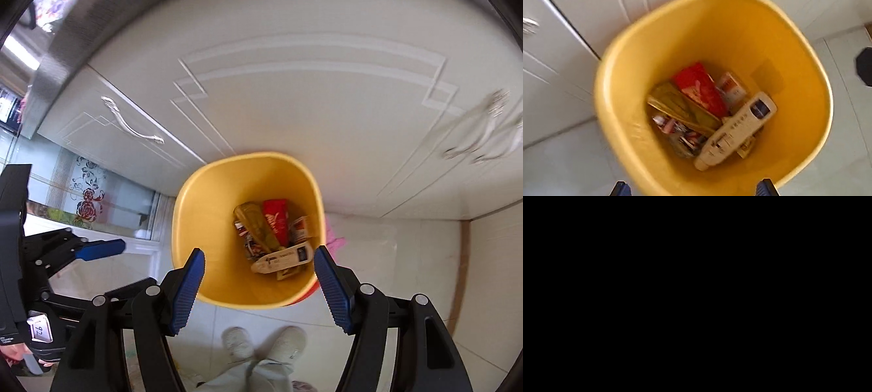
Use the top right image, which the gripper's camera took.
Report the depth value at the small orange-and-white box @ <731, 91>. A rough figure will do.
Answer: approximately 44cm
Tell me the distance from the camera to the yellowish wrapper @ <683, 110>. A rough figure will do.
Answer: approximately 42cm
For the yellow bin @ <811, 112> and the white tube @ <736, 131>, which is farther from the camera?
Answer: the white tube
